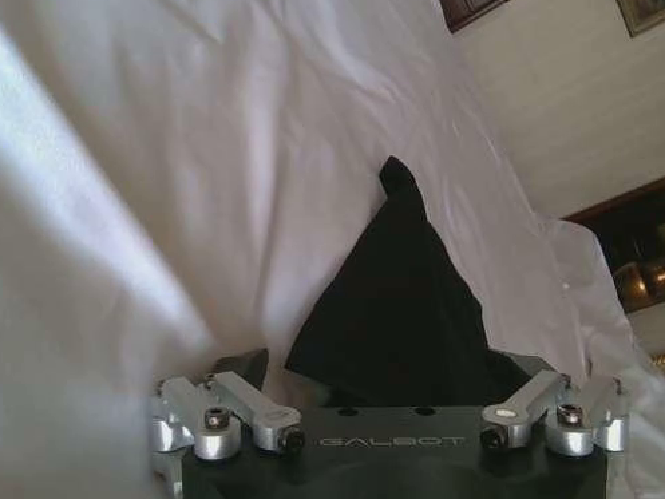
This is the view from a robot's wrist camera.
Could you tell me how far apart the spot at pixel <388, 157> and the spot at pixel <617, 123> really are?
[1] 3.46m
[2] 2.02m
[1]
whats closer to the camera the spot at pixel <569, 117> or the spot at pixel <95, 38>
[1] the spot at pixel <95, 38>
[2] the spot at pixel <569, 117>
[1]
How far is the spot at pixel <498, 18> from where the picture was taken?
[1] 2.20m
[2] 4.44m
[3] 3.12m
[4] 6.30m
[3]
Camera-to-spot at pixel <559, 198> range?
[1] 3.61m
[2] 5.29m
[1]
